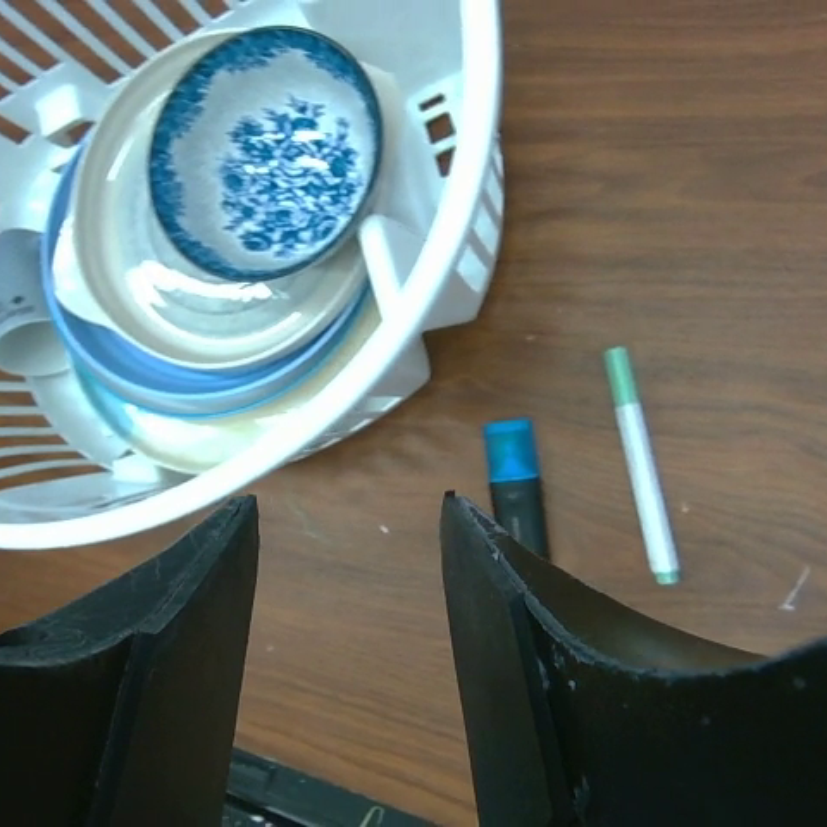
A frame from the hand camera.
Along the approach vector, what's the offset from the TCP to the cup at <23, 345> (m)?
0.245 m

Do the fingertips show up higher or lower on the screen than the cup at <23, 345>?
lower

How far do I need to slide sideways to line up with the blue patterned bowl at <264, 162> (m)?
0.046 m to the left

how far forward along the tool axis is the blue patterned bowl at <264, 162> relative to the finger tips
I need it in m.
0.254 m

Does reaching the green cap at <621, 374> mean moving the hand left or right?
right

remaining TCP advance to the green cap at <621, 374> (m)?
0.163 m

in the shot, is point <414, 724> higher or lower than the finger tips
lower

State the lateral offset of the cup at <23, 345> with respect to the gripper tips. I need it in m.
0.219 m to the left

